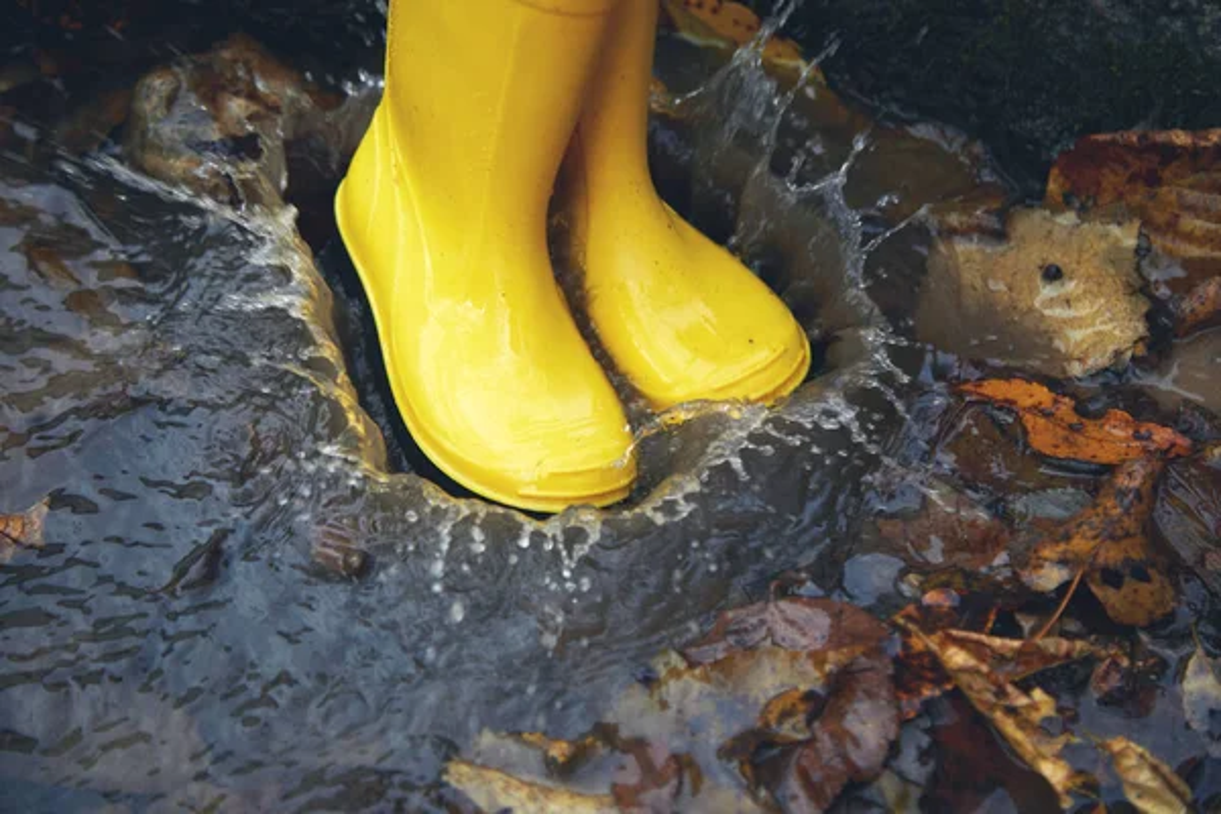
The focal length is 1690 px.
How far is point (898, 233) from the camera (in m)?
0.761
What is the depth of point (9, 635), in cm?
58.1
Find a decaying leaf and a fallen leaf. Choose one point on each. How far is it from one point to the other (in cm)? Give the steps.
Decaying leaf: at (1036, 296), depth: about 73.4 cm
Fallen leaf: at (1075, 428), depth: about 67.0 cm
Gap in the image plane: about 5.7 cm
Depth gap = 73.4 - 67.0 = 6.4 cm
Distance = sqrt(gap in the image plane^2 + depth gap^2) = sqrt(5.7^2 + 6.4^2) = 8.6 cm
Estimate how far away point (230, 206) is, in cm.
72.1
